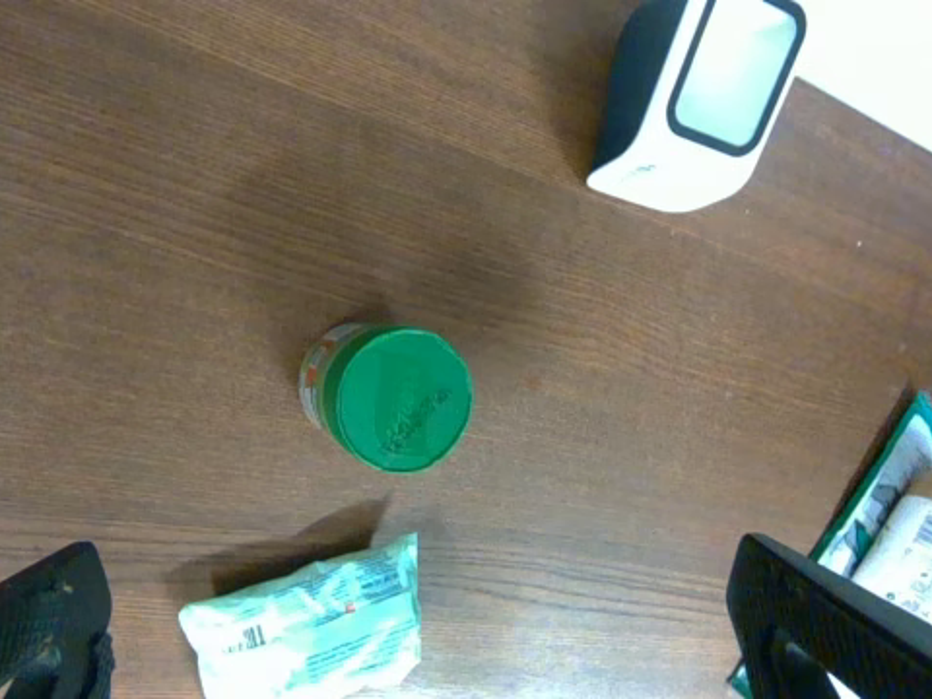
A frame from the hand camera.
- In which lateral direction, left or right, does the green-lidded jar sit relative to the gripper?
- left
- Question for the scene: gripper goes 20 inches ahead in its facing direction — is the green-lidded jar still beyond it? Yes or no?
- no
